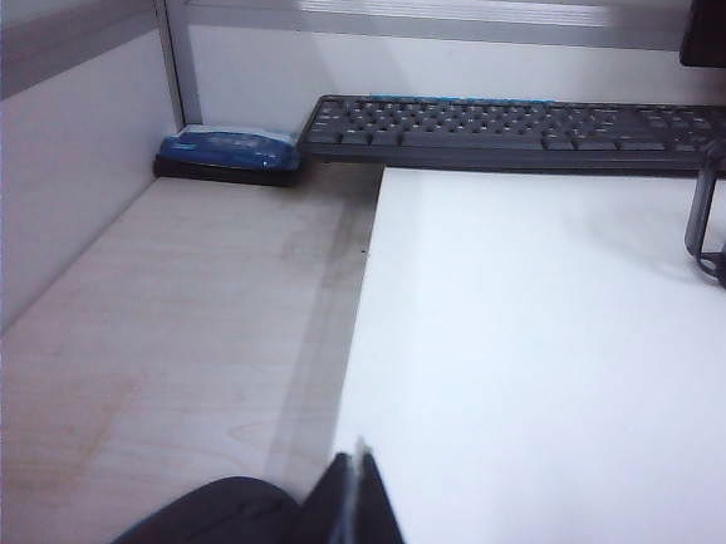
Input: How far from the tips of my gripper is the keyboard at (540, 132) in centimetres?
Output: 41.0 cm
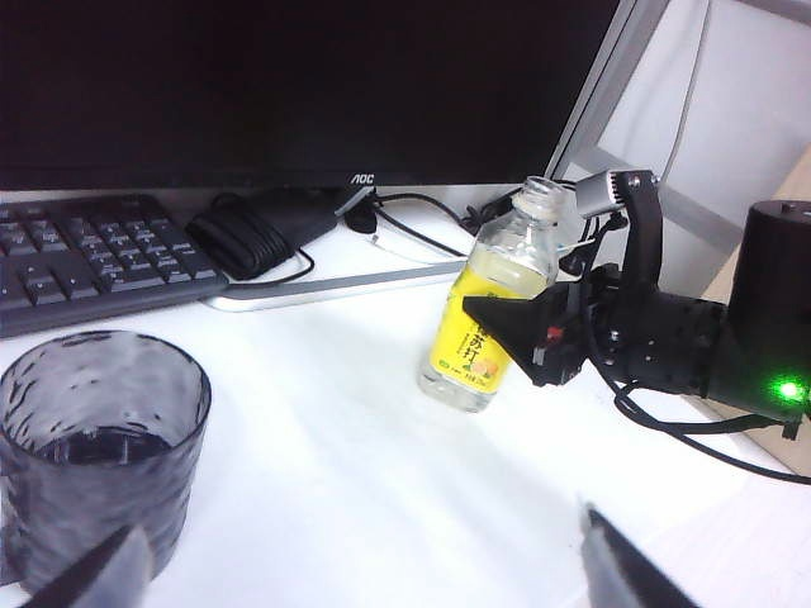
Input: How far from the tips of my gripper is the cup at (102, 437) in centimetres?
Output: 20.0 cm
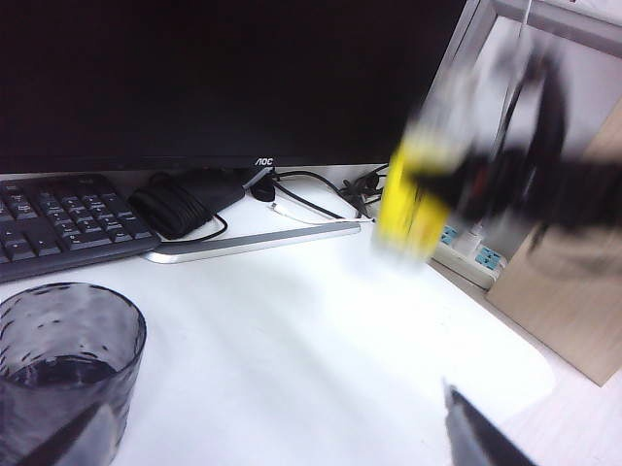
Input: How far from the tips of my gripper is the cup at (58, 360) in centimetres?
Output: 20.6 cm
